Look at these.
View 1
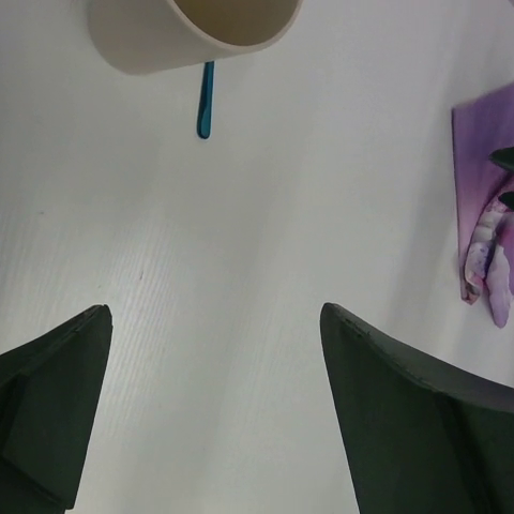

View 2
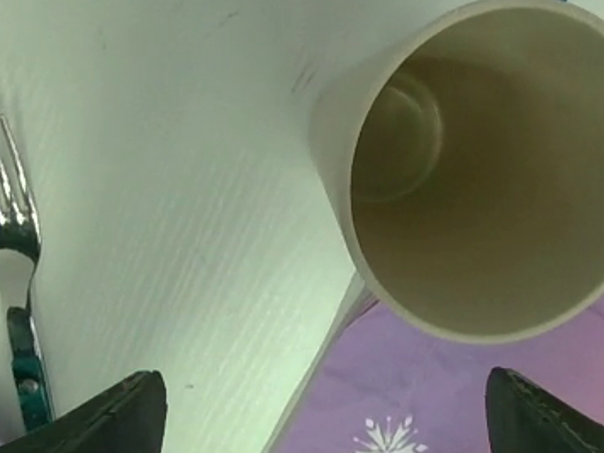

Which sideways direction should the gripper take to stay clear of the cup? left
